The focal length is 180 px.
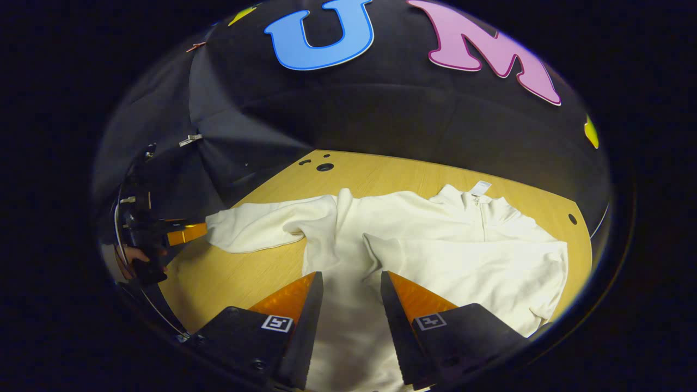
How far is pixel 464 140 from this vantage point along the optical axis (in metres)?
0.393

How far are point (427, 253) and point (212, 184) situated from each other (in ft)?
2.734

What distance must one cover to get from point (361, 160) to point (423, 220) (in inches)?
12.78

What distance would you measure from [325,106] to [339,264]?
1.589 feet

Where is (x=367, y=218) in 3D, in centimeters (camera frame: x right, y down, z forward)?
(3.4, 3.8, 32.6)

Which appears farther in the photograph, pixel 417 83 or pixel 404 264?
pixel 417 83

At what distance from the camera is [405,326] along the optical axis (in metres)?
0.066

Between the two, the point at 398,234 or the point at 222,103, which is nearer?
the point at 398,234

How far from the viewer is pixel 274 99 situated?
0.451 metres

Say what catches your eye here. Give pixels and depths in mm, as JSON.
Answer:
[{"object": "cream sweatshirt", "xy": [435, 229], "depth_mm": 277}, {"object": "wooden table", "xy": [228, 277], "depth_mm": 238}]

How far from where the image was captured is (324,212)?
333 mm

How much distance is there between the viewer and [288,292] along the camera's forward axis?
0.333 feet

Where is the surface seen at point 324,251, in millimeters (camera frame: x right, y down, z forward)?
(-39, 92, 266)

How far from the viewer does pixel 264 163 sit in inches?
23.91

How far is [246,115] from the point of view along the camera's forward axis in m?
0.468

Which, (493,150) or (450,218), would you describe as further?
(493,150)

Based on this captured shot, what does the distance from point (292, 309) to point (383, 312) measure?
0.154 m

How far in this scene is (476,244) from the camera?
23.1 centimetres
